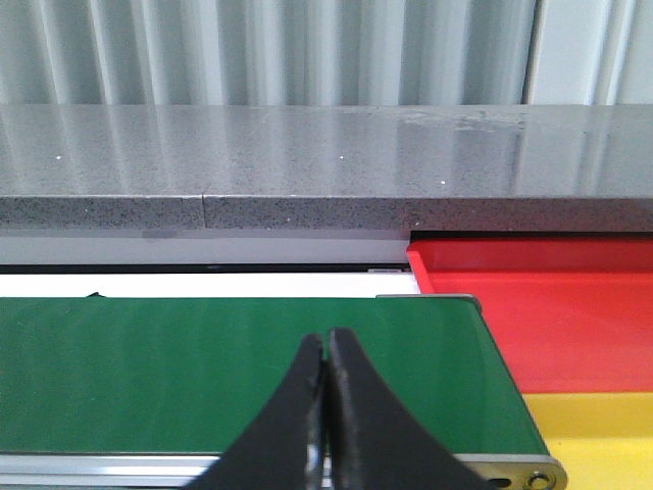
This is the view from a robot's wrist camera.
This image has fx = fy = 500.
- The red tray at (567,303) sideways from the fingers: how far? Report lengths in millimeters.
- right by 237 mm
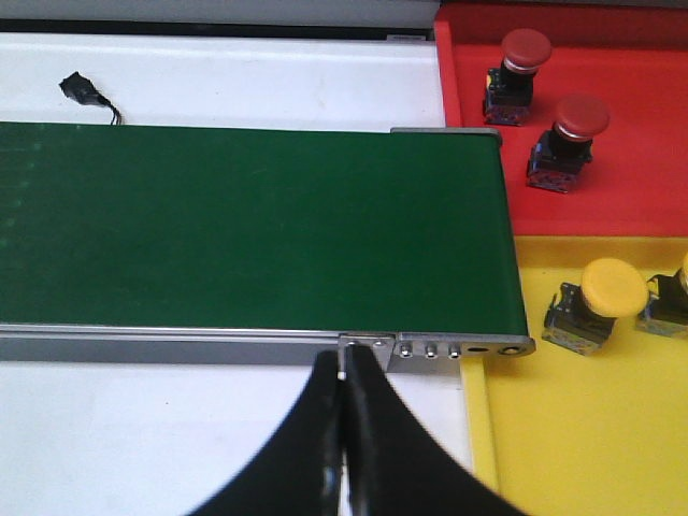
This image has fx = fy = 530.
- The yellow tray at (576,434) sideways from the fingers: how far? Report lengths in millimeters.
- right by 147 mm
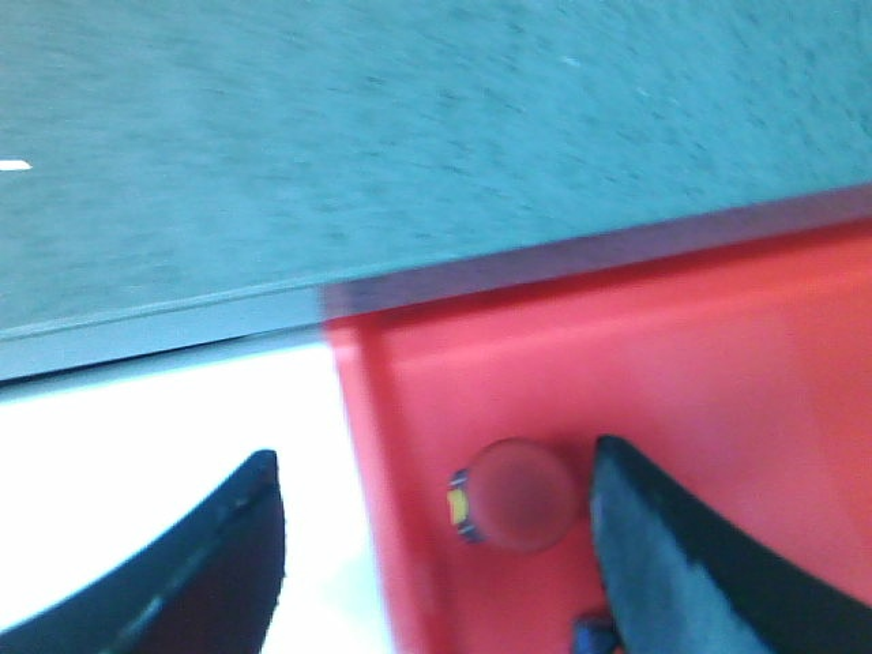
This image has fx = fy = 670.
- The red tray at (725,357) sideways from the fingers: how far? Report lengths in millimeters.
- right by 133 mm
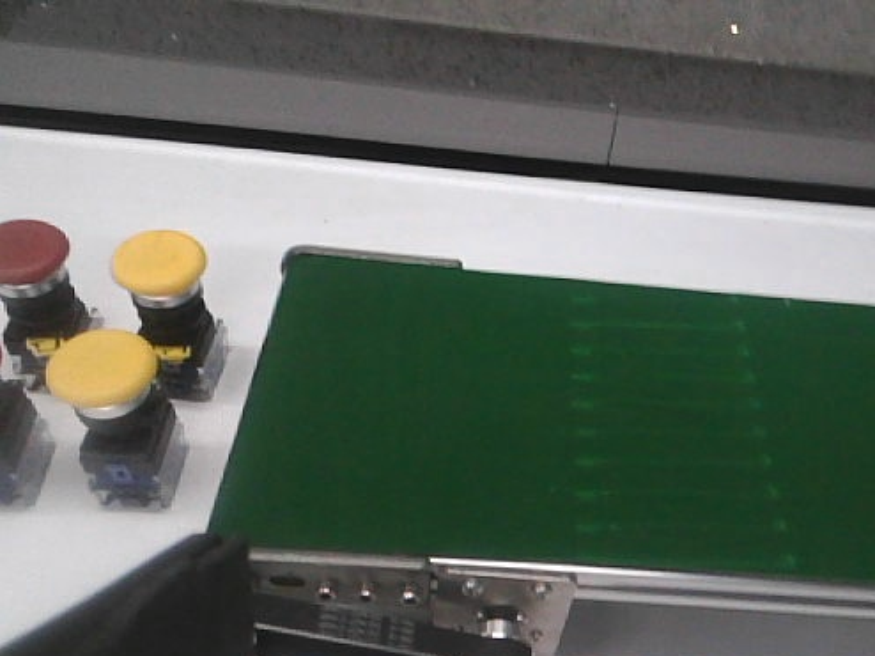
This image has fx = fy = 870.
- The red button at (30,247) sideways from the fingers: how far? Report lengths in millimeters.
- left by 222 mm
